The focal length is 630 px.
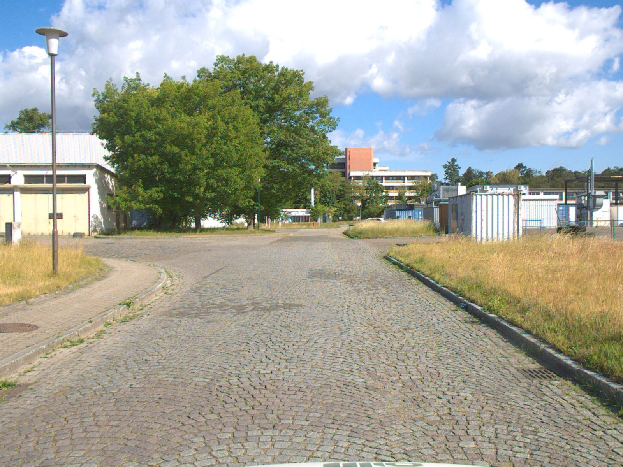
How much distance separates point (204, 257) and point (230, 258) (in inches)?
69.9

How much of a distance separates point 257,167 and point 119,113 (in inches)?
486

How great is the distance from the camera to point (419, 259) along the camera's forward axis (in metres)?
19.6

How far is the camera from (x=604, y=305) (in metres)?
7.86

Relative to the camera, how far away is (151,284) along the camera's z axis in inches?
574

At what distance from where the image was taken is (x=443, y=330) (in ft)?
29.5

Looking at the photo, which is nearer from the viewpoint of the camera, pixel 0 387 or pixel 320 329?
pixel 0 387

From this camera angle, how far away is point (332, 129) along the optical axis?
217 feet

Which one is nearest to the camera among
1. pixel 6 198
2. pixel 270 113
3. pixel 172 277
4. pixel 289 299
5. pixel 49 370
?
pixel 49 370

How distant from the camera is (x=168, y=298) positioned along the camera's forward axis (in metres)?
13.1

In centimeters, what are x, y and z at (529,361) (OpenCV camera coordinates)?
(254, 142, 723)

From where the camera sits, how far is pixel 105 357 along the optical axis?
748 centimetres

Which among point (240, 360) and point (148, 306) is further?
point (148, 306)

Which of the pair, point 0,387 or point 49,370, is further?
point 49,370

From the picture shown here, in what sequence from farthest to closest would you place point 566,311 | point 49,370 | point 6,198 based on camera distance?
point 6,198 → point 566,311 → point 49,370

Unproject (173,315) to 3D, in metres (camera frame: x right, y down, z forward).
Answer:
(-2.26, 1.28, 10.45)

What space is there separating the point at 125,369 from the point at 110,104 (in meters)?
49.8

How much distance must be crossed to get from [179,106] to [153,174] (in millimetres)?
7293

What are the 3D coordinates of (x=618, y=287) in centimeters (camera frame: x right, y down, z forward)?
(450, 76, 905)

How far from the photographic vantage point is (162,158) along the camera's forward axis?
52140 millimetres

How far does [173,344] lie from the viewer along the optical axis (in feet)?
26.4

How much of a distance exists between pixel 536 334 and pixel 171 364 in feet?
15.1

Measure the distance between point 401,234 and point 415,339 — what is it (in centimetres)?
4228
